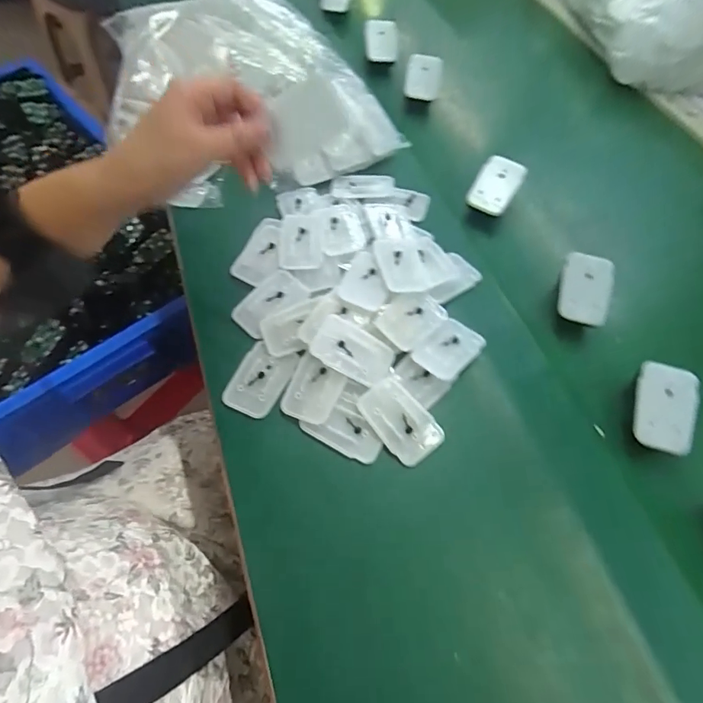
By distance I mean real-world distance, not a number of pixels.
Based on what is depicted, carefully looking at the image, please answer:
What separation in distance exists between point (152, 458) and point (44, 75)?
25.41 inches

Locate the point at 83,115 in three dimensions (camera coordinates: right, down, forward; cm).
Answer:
(-41.6, -36.7, 70.9)

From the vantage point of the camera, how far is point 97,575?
12.68 inches

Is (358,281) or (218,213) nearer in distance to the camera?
(358,281)

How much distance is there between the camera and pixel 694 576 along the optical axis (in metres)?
0.352

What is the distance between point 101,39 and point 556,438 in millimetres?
1320

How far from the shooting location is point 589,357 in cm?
43.5

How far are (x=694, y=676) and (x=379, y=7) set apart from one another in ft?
3.060

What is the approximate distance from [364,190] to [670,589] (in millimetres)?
457

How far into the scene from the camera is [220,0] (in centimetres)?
50.0

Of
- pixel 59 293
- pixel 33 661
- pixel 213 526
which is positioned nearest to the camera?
pixel 33 661

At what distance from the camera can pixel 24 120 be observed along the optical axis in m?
0.666

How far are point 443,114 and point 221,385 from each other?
1.476ft

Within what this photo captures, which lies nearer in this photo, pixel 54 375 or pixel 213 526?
pixel 213 526

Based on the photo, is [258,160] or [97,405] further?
[97,405]

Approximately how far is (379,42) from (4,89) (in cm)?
55.2

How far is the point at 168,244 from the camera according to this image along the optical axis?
0.615 metres

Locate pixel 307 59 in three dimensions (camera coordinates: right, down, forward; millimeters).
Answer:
(-47, -314, 490)

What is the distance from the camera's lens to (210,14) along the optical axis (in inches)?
19.85

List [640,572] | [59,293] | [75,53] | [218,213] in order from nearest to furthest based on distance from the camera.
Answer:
[59,293] → [640,572] → [218,213] → [75,53]

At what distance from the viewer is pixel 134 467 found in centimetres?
47.6

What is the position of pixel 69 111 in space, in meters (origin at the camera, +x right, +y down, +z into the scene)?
(-0.436, -0.371, 0.706)

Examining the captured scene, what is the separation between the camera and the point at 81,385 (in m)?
0.541
